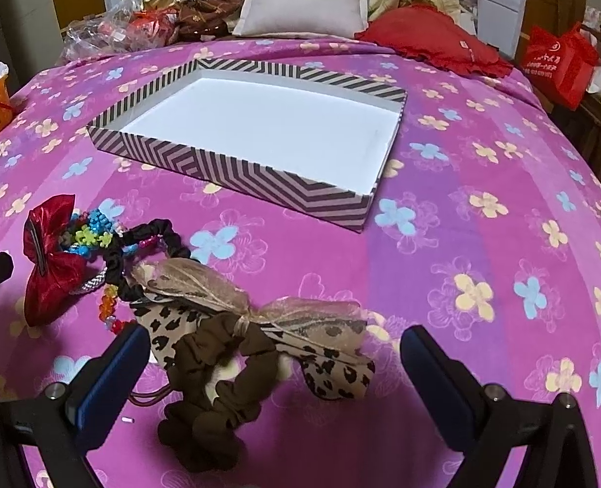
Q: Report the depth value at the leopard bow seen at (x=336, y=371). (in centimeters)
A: Maybe 13.9 centimeters.
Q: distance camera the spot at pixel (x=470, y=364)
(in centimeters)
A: Approximately 15.9 centimeters.
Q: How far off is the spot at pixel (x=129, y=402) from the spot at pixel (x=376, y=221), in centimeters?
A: Around 21.3 centimeters.
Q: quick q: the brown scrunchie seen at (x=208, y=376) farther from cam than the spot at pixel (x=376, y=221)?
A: no
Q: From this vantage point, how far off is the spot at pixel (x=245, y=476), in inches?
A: 4.7 inches.
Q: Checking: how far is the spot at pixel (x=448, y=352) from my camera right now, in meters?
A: Looks like 0.164 meters.
